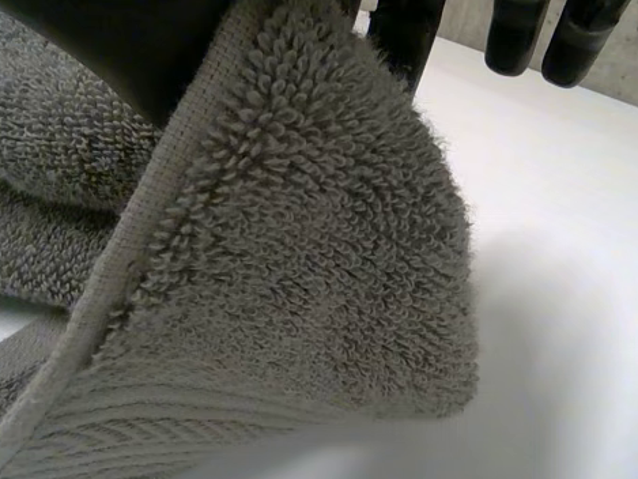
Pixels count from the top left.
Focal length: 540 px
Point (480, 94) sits 52.9 cm from the camera.
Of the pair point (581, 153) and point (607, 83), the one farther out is point (607, 83).
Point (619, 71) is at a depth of 56.6 cm.
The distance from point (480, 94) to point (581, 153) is 11.8 cm.
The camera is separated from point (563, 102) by 53.9 cm.
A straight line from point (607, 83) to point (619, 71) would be 1.7 cm long.
